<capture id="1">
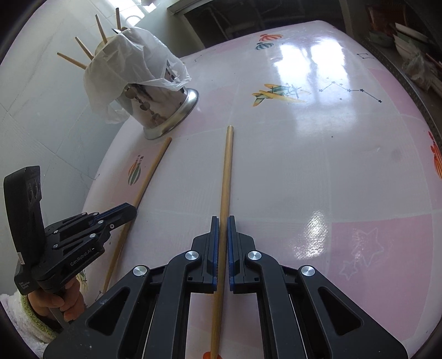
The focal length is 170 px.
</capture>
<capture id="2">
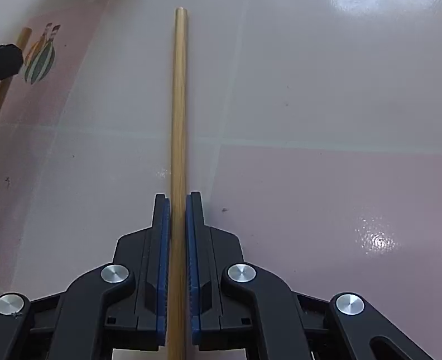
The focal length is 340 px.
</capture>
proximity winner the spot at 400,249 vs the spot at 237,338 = the spot at 237,338
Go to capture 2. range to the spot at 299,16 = 13.9 centimeters
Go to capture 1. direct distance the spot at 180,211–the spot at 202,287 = 10.0 centimeters
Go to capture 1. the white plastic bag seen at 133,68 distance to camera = 14.4 centimeters
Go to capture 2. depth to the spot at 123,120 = 15.9 centimeters
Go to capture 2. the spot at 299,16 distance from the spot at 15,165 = 17.9 centimeters
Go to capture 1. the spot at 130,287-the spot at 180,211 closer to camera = the spot at 130,287
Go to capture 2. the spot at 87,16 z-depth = 19.9 centimeters
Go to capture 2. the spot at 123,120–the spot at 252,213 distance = 7.9 centimeters
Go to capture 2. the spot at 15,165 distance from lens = 18.2 centimeters
